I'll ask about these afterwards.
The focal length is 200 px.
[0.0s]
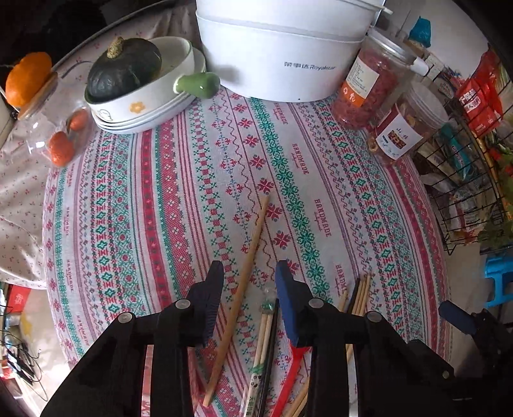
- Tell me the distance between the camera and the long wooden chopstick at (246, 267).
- 18.3 cm
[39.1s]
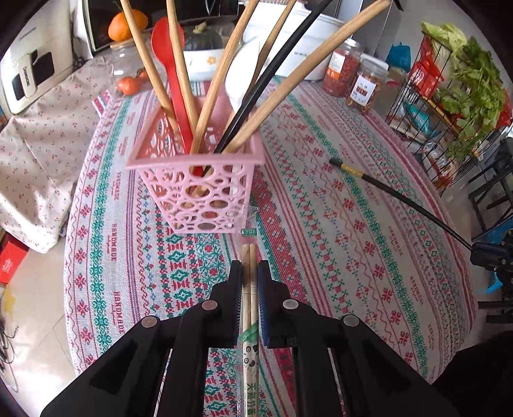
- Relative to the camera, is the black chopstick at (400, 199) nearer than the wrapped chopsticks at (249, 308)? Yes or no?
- No
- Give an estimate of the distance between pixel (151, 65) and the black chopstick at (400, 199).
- 32.5 cm
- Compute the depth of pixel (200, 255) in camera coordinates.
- 16.6 cm
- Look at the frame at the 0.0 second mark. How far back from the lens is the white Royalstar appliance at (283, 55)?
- 15.2 cm
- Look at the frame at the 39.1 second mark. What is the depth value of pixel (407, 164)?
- 26.1 cm
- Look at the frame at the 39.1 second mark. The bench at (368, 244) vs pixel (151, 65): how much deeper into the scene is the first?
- 9.0 cm
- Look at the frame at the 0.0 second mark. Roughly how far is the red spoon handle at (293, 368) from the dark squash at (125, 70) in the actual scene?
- 36.6 cm
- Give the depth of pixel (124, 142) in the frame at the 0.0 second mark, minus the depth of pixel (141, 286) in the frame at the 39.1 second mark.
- 6.9 cm
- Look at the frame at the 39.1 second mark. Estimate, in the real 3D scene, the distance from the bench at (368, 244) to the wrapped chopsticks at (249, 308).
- 15.5 cm
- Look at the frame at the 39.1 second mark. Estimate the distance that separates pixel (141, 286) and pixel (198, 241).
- 6.8 cm
